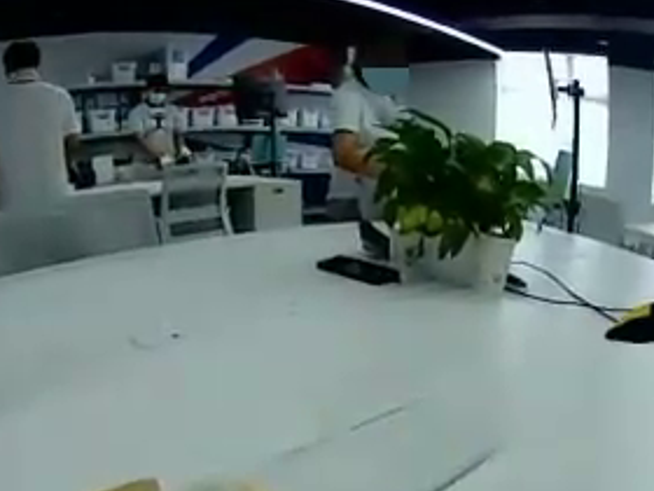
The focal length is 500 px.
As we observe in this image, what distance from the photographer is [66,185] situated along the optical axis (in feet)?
7.751

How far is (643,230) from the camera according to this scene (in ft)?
10.078

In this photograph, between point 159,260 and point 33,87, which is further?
point 33,87

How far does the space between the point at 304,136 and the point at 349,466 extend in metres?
6.279

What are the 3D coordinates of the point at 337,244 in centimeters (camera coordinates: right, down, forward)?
(2.6, -0.3, 125.5)

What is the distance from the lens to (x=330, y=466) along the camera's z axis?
375 mm

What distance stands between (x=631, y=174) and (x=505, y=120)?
1.820m

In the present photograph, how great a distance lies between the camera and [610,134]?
514.5 cm

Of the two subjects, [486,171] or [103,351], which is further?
[486,171]

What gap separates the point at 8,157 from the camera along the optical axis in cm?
211.5

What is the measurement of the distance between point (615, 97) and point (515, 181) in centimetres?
557.6

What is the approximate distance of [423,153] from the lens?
93.2 centimetres

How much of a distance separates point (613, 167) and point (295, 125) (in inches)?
156.98

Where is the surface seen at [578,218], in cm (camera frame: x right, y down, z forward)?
(127.5, -21.0, 230.2)

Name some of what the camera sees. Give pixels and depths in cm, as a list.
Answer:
- white bench (213, 363): 55.2 cm
- plain white table (283, 384): 51.0 cm

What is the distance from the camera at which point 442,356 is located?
608 mm

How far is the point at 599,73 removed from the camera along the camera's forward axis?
5.215 meters

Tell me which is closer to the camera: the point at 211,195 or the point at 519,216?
the point at 519,216
